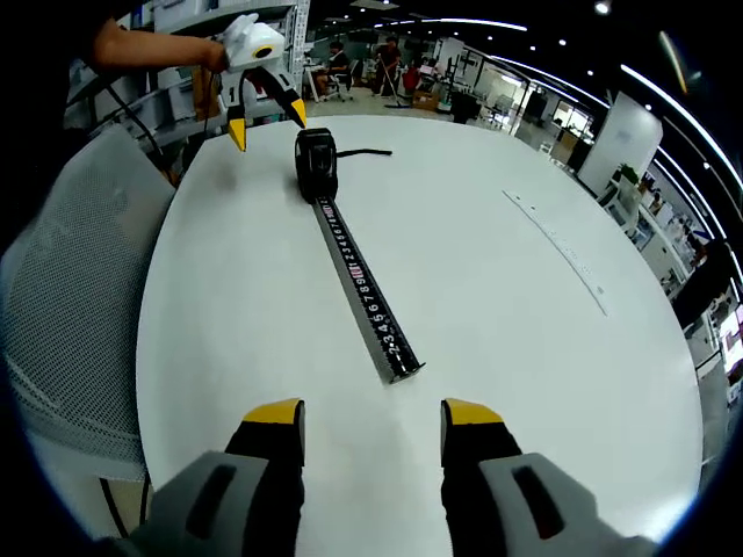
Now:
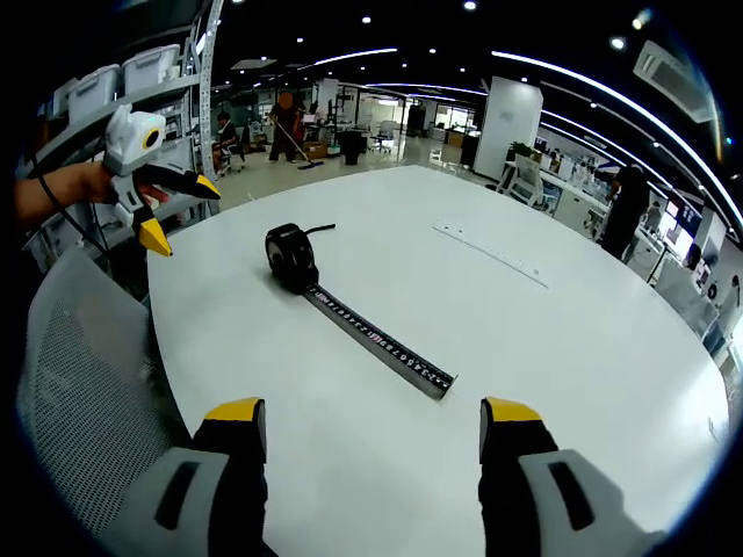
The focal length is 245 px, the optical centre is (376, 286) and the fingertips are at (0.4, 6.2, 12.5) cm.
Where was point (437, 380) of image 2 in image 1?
[398, 356]
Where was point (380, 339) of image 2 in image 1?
[360, 275]
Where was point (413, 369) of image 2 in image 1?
[377, 330]
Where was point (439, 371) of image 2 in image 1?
[406, 347]
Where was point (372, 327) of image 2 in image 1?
[360, 259]
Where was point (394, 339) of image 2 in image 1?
[375, 281]
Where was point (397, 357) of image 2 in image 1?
[365, 307]
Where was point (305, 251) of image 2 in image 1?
[324, 152]
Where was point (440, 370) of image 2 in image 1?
[408, 346]
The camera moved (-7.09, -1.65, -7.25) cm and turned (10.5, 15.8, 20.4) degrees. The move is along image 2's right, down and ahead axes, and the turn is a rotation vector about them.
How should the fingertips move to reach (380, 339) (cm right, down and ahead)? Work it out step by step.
Same point in image 1: (360, 275)
Lens distortion: small
Without the rotation = (360, 275) rotated by (-10.5, -15.8, -20.4) degrees = (295, 339)
Parallax in x = 295 - 380 = -85 px
Pixels from centre = 295 - 376 = -81 px
Depth = (focal length * move right - pixels from centre * move ahead) / parallax = (245 * (-7.09) - (-81) * (-7.25)) / (-85) = (-1737.05 - 587.25) / (-85) = -2324.3 / (-85) = 27.3 cm
Right of the camera = (x - centre x) * depth / focal length = (380 - 376) * 27.3 / 245 = 0.4 cm
Down from the camera = (y - centre y) * depth / focal length = (339 - 286) * 27.3 / 245 = 5.9 cm
From the fingertips = (right, down, depth) - fingertips = (0.4, 5.9, 27.3) - (0.4, 6.2, 12.5) = (0.0, -0.3, 14.8) cm
Would closing now pinch that exact spot? no
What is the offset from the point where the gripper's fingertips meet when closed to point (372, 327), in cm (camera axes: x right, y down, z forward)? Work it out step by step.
Same point in image 1: (360, 259)
Lens distortion: small
Without the rotation = (360, 259) rotated by (-10.5, -15.8, -20.4) degrees = (289, 323)
Parallax in x = 289 - 372 = -83 px
Pixels from centre = 289 - 376 = -87 px
Depth = (focal length * move right - pixels from centre * move ahead) / parallax = (245 * (-7.09) - (-87) * (-7.25)) / (-83) = (-1737.05 - 630.75) / (-83) = -2367.8 / (-83) = 28.5 cm
Right of the camera = (x - centre x) * depth / focal length = (372 - 376) * 28.5 / 245 = -0.5 cm
Down from the camera = (y - centre y) * depth / focal length = (327 - 286) * 28.5 / 245 = 4.8 cm
From the fingertips = (right, down, depth) - fingertips = (-0.5, 4.8, 28.5) - (0.4, 6.2, 12.5) = (-0.9, -1.4, 16.0) cm
Would closing now pinch that exact spot? no
